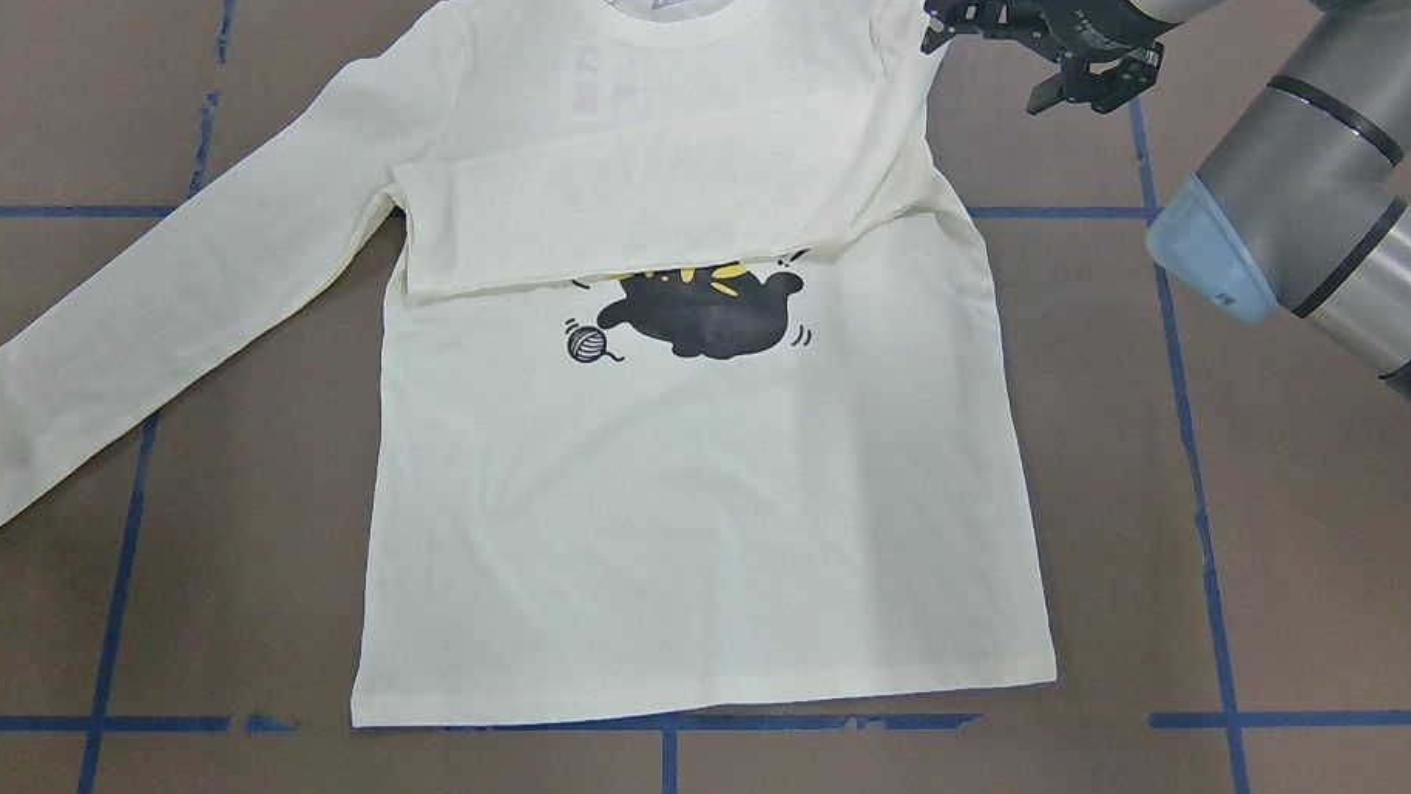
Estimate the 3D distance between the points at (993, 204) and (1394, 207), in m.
0.387
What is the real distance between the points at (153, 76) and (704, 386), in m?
0.555
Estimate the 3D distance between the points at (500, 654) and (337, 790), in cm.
13.8
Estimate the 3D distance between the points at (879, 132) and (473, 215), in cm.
34.5
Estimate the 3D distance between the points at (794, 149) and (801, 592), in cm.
37.1
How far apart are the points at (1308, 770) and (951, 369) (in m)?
0.372
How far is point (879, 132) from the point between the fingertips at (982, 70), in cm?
14.6
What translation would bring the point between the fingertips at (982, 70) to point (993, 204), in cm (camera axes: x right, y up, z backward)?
4.5, -7.8, -13.7
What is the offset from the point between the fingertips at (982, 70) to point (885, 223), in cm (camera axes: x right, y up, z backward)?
-4.7, -9.4, -12.9
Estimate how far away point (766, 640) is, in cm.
77.6
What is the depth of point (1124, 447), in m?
0.830
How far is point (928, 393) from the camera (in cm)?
84.1
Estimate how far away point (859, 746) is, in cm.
75.7
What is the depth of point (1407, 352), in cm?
52.5
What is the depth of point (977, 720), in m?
0.761
